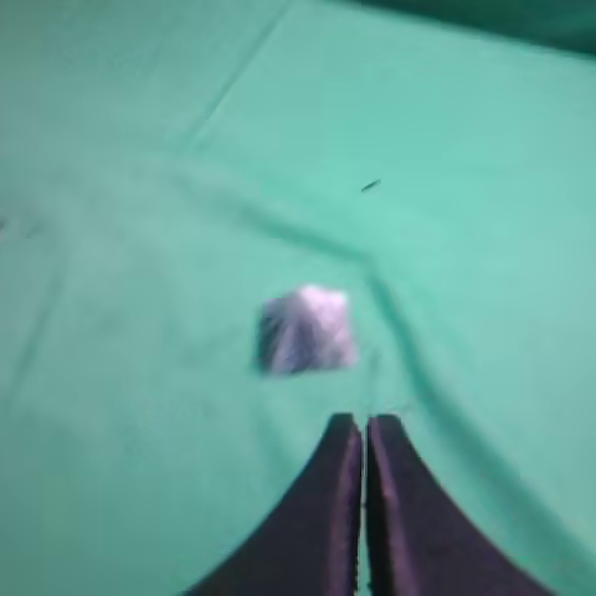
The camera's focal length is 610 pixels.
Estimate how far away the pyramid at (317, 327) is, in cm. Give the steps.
True size ≈ 6.6 cm
Endpoints: (257, 335), (351, 324)
Size in the image = √((351 - 257)² + (335 - 324)²) = 95 px
Depth = focal length × true size / size in the image = 610 × 6.6 / 95 = 42.4 cm
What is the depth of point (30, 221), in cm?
48.2
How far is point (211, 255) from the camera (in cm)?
47.1
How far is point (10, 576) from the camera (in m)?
0.327
